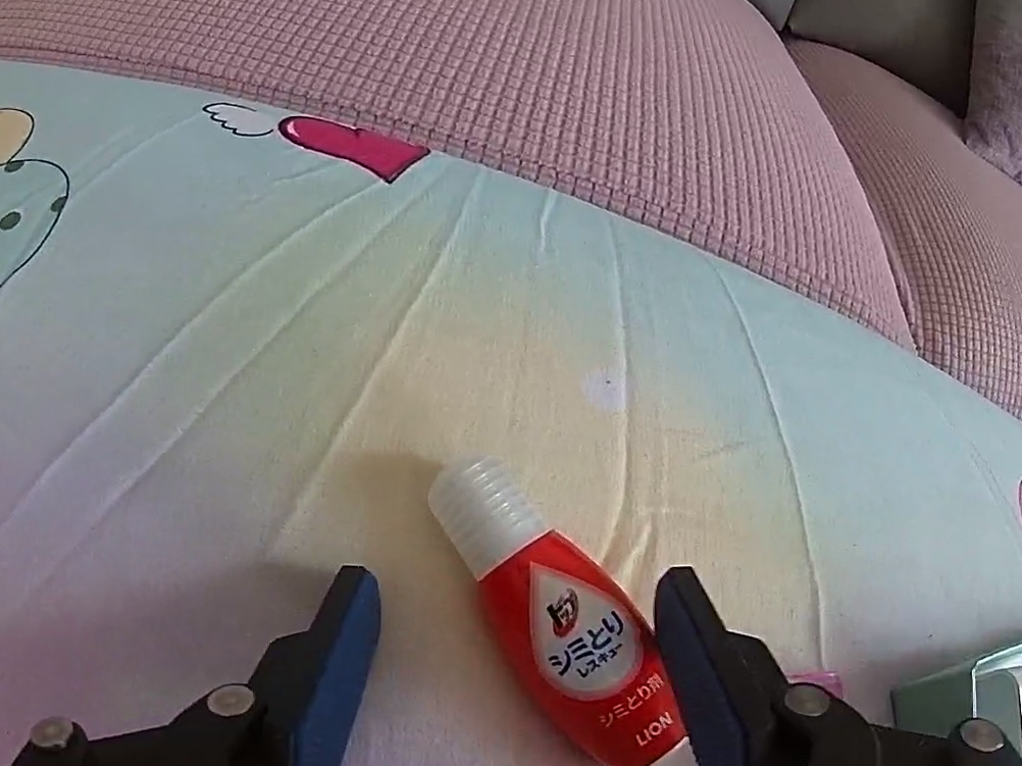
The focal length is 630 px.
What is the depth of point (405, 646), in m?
0.12
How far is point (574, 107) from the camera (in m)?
0.25
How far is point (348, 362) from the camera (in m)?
0.15
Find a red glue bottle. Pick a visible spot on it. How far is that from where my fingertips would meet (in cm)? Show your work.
Where the fingertips would meet: pixel (509, 585), depth ≈ 13.1 cm
Red glue bottle: pixel (578, 647), depth ≈ 11.4 cm
Forward = object depth - fingertip depth = 11.4 - 13.1 = -1.7 cm
Right of the fingertips ≈ 1.3 cm
Down from the fingertips ≈ 0.8 cm
Total distance = √(forward² + right² + down²) = √((-1.7)² + 1.3² + 0.8²) = 2.3 cm
